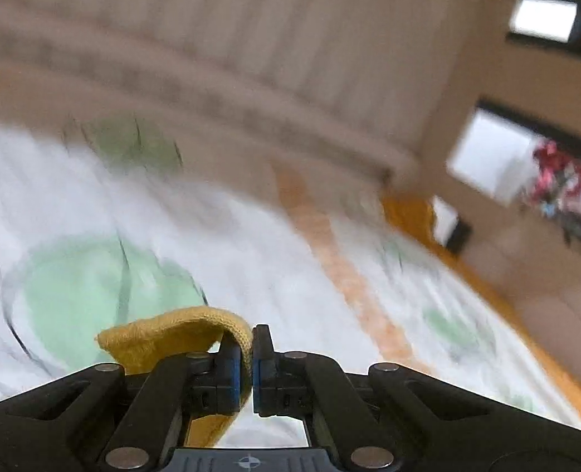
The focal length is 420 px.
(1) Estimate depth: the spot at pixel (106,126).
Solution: 85.8 centimetres.
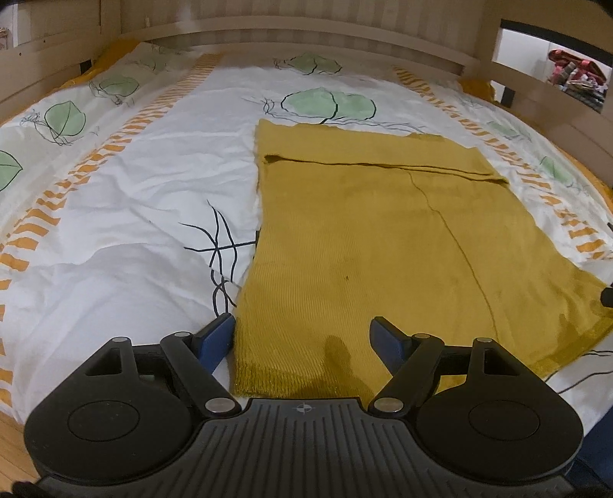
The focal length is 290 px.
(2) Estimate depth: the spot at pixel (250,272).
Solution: 20.9 centimetres.
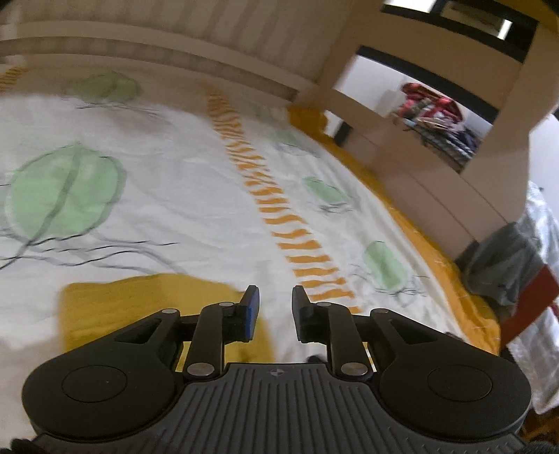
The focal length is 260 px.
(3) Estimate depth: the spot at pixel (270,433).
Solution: 4.1 centimetres.
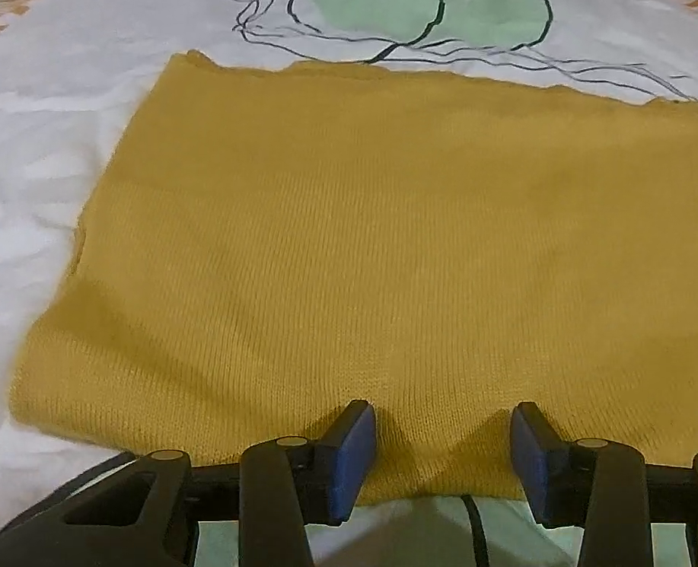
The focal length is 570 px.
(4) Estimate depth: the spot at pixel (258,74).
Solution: 28.9 centimetres.
